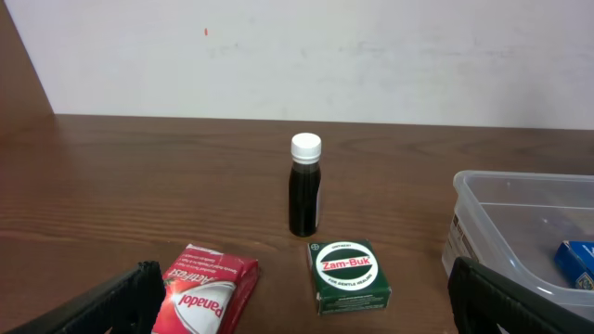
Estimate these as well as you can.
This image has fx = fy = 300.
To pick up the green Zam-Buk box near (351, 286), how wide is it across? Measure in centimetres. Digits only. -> 6.3
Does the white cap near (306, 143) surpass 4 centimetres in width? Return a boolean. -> False
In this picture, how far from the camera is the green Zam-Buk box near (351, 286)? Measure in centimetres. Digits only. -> 25.9
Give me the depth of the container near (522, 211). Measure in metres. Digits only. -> 0.286
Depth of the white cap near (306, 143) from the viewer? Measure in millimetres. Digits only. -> 290
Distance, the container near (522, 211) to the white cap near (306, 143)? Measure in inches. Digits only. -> 8.6
